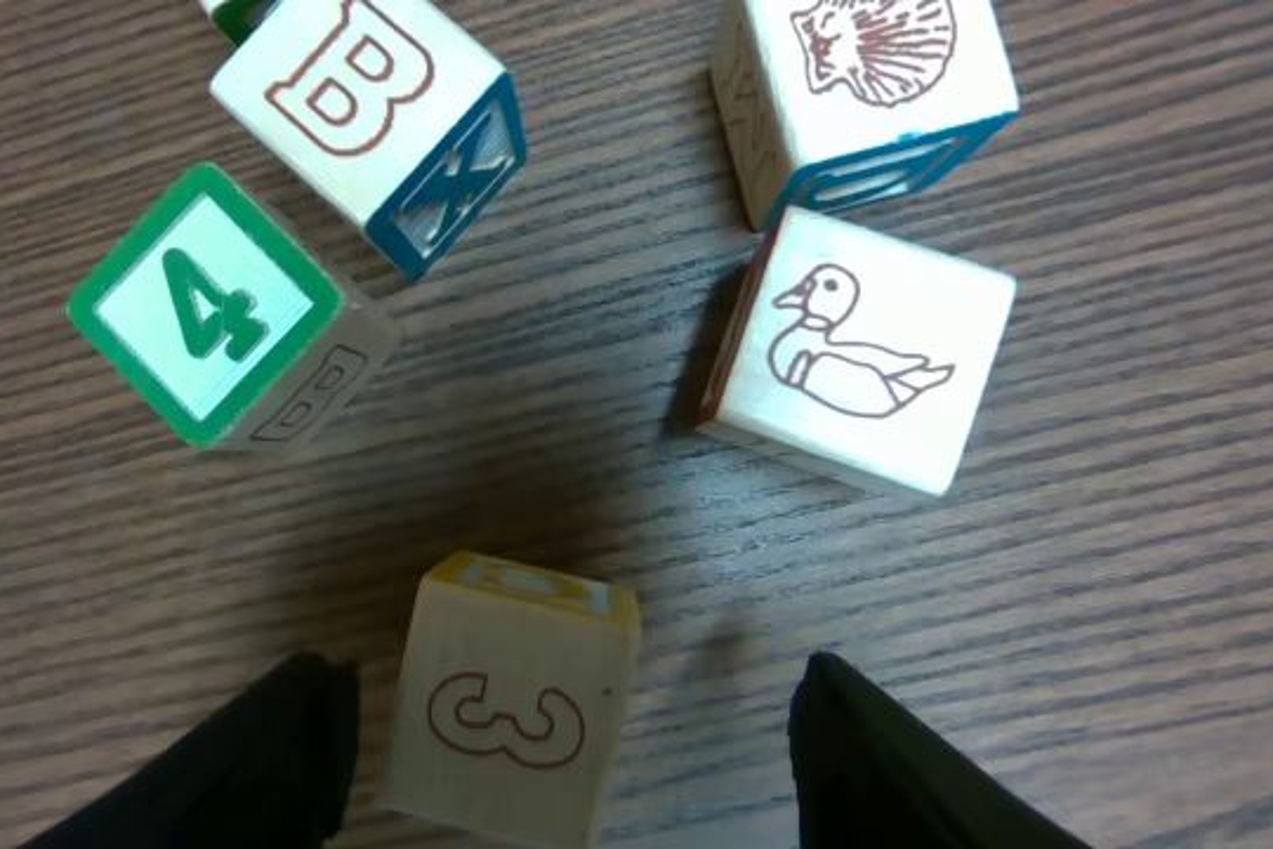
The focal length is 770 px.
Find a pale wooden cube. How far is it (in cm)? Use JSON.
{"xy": [522, 656], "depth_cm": 9.6}
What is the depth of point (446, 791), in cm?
9.6
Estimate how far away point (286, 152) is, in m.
0.103
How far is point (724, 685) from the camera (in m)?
0.126
